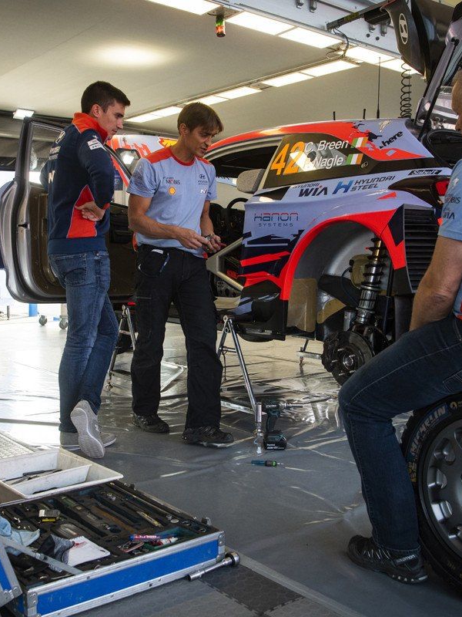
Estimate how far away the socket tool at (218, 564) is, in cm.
210.9
